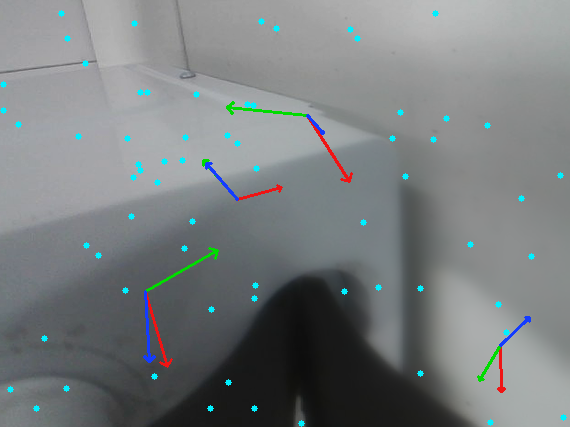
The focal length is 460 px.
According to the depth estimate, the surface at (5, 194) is 9.3 cm from the camera.
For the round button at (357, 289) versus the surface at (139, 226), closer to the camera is the surface at (139, 226).
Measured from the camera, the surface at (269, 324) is 9.3 cm away.
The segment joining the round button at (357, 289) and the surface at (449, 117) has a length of 4.9 cm.
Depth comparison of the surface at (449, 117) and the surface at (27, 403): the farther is the surface at (449, 117).
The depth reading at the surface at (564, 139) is 9.0 cm.
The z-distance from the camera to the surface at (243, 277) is 10.0 cm.
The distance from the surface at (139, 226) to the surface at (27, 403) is 3.6 cm.
